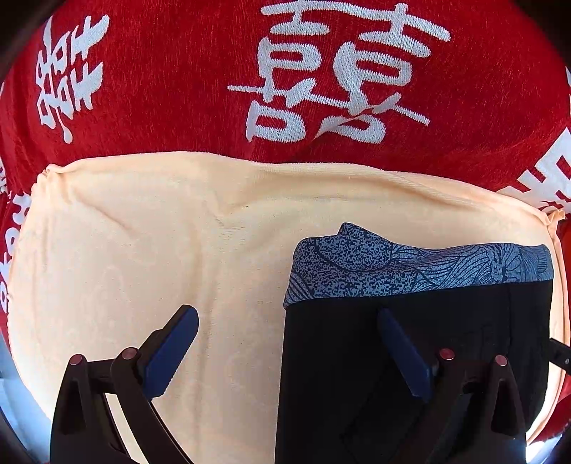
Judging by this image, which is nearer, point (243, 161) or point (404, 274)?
point (404, 274)

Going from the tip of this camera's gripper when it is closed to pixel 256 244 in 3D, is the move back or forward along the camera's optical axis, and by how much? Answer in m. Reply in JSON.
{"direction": "forward", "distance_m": 0.057}

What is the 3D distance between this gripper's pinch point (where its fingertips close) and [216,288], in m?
0.078

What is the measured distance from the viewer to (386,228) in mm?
179

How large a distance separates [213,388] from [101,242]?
0.190 metres

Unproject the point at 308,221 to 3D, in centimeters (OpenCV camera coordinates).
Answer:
(1.7, -1.8, 18.6)

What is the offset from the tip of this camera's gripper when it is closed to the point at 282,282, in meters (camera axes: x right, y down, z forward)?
(-0.004, -0.004, 0.045)

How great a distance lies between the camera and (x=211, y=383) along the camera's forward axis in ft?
0.500

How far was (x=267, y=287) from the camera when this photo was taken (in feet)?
0.579

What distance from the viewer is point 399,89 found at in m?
0.113

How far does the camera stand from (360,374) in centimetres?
9.4

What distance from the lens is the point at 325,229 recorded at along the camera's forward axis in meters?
0.184

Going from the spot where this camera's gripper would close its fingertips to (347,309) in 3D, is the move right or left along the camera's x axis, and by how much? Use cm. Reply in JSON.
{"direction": "right", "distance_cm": 3.1}

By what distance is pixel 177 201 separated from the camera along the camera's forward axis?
0.645 feet

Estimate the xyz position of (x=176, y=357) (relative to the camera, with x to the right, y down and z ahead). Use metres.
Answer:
(-0.051, 0.051, 0.081)

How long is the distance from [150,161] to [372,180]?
0.231 meters

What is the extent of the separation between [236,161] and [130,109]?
0.448 ft

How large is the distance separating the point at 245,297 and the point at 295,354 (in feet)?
0.274

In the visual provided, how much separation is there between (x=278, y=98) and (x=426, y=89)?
11.3cm

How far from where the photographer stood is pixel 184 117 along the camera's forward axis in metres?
0.171

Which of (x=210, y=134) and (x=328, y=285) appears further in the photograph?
(x=210, y=134)

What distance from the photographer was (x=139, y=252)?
0.179 meters

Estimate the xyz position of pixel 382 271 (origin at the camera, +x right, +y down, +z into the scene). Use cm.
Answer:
(5.0, 1.5, 11.0)

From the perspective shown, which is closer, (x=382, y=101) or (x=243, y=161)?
(x=382, y=101)

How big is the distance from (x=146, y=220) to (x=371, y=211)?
21.6 cm
